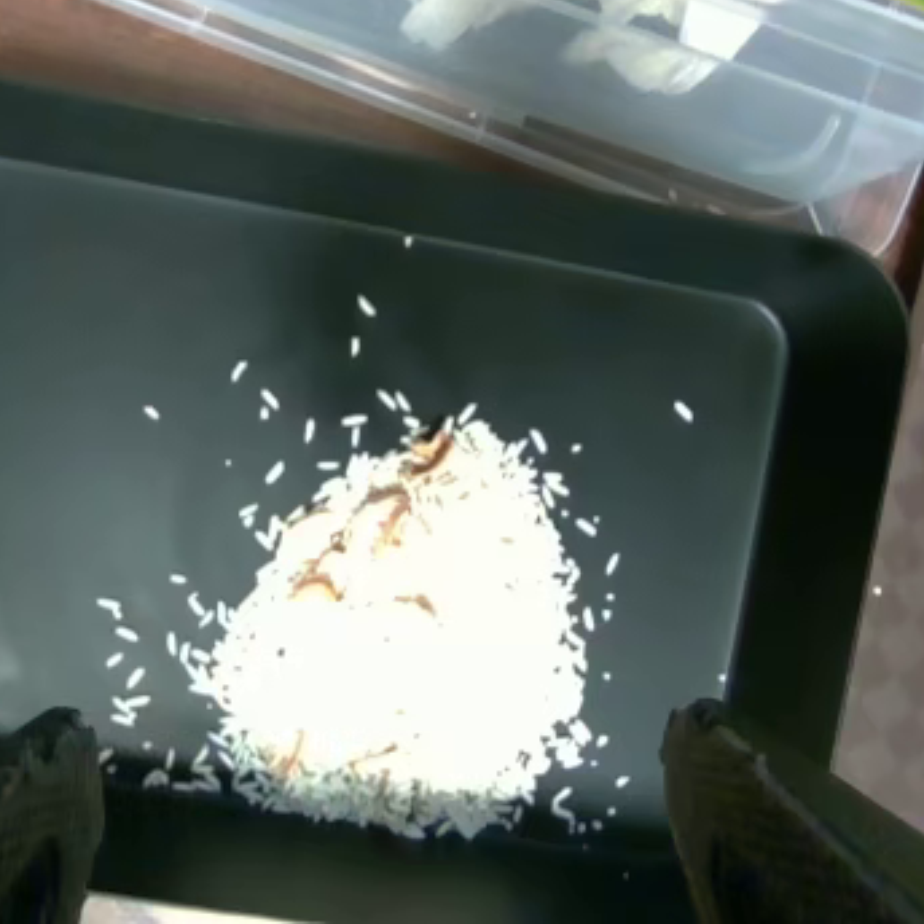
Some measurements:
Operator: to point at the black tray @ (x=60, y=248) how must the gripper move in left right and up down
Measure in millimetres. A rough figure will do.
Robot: 86 mm to the left; 15 mm up
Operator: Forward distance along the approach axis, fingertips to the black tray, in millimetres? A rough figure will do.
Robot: 168 mm
